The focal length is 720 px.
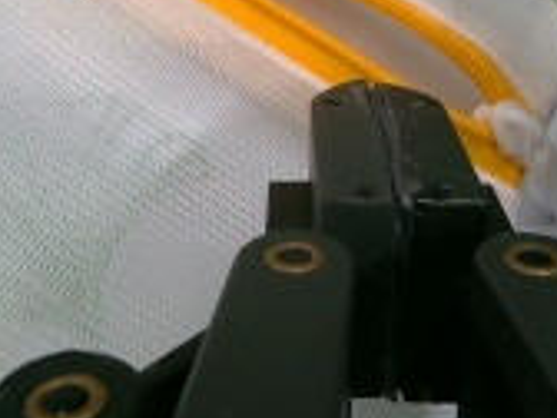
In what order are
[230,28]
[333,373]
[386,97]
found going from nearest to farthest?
[333,373] < [386,97] < [230,28]

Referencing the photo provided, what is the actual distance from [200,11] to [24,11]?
2.7 cm

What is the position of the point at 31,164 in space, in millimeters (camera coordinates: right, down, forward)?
(-34, -6, 99)

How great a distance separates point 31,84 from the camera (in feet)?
0.338

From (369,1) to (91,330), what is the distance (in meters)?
0.073

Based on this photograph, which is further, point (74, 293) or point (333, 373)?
point (74, 293)

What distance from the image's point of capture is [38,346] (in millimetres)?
91

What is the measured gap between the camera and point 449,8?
0.429 feet

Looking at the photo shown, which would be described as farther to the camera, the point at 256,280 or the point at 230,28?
the point at 230,28

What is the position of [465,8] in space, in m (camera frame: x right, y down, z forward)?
(0.036, -0.038, 0.132)

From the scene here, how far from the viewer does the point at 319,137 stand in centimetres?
7.9

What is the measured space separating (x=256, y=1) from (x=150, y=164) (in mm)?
34

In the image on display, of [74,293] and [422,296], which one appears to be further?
[74,293]

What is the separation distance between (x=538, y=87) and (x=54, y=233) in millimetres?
88

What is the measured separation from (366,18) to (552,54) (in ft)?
0.125

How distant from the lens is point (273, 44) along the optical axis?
11.6cm

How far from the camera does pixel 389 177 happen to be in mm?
71

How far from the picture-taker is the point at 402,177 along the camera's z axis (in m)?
0.071

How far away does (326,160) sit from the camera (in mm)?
74

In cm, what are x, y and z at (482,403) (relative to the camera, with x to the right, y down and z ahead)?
(1.8, 1.7, 6.6)

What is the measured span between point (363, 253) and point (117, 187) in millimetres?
46

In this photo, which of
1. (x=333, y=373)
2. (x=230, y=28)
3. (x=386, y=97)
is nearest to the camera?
(x=333, y=373)

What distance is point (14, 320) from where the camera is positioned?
0.301ft
